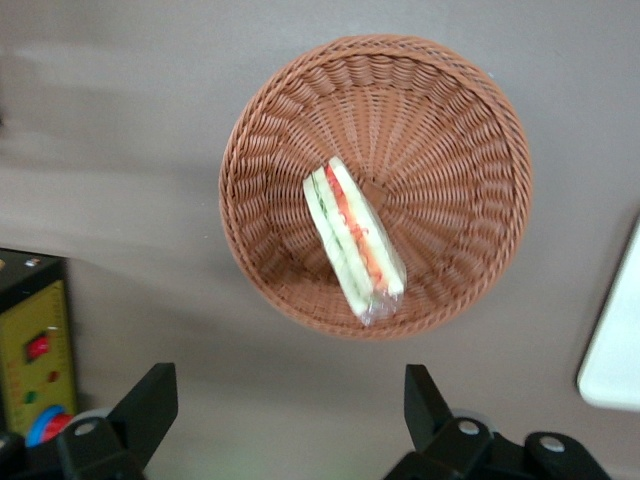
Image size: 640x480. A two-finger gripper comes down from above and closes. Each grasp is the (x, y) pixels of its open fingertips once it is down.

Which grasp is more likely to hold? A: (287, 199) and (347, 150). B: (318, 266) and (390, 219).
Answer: B

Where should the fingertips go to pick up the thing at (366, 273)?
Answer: [[325, 281], [401, 236]]

